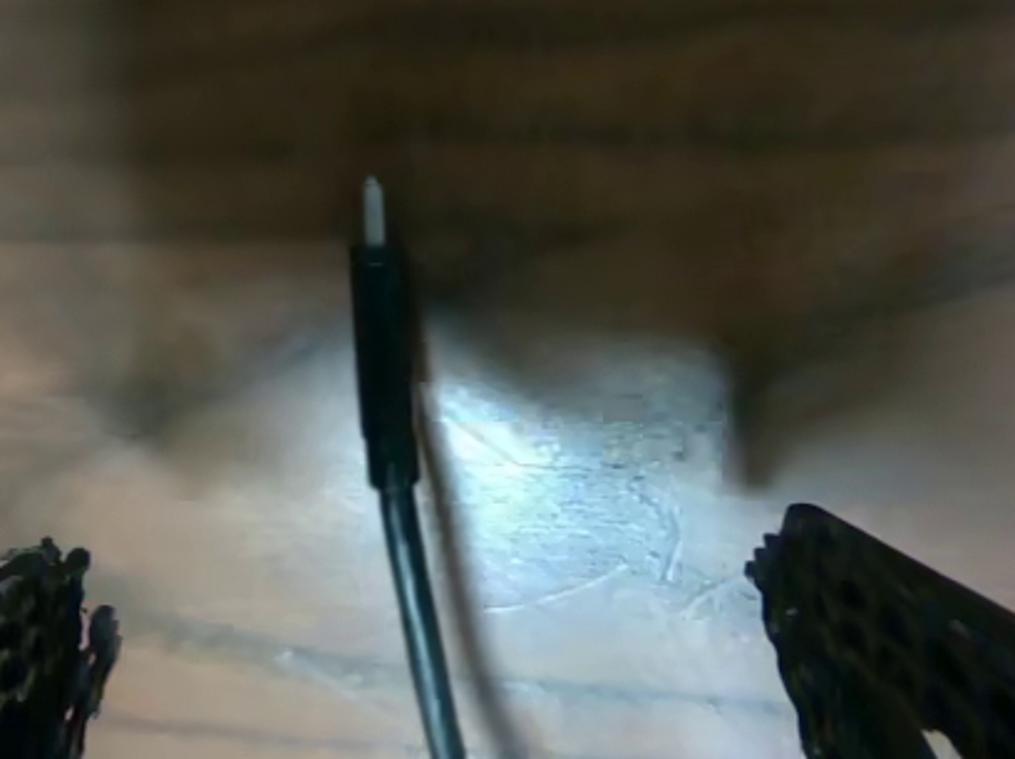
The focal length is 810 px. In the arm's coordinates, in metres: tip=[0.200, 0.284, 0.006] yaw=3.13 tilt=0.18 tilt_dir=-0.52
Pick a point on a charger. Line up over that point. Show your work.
Charger: pixel (383, 338)
Going straight down, the gripper lands at: (414, 525)
Gap right in the image ~ -0.004 m
Gap up in the image ~ 0.028 m
Image right, in the arm's axes = (cos(yaw), sin(yaw)) = (cos(3.13), sin(3.13)) = (-1.000, 0.012)
Image up, in the arm's axes = (-sin(yaw), cos(yaw)) = (-0.012, -1.000)
Move = gap right * image right + gap up * image up = -0.004 * (-1.000, 0.012) + 0.028 * (-0.012, -1.000) = (0.004, -0.028) m
New position = tip + move = (0.200, 0.284) + (0.004, -0.028) = (0.204, 0.256) m
Distance to move = sqrt(0.004**2 + (-0.028)**2) = 0.028 m
Lined up before moving (within 0.02 m)? 0.028 >= 0.02, so no
